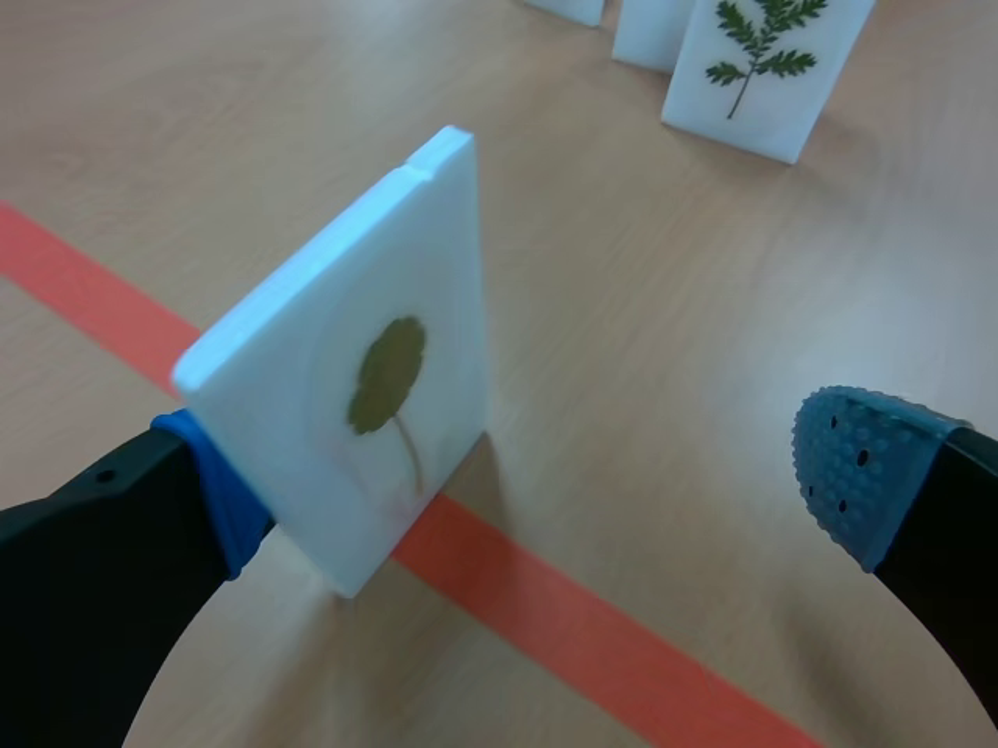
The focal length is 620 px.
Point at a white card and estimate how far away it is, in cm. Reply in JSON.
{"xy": [750, 97], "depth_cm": 23.0}
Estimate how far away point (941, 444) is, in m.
0.08
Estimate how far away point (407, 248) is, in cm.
9.3
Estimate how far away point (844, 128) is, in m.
0.26
